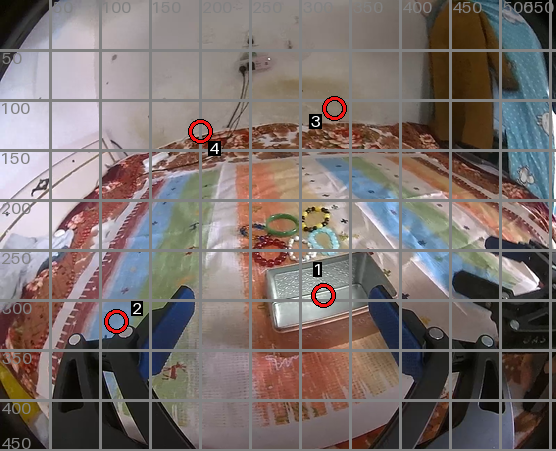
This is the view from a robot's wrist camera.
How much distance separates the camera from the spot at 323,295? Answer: 11.7 inches.
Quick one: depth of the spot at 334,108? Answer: Around 41.6 inches.
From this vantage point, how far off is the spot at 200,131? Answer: About 40.7 inches from the camera.
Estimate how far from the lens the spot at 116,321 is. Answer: The depth is 9.8 inches.
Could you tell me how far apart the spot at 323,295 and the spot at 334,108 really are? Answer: approx 44.1 inches
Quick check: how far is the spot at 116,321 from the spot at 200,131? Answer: Straight line: 41.8 inches.
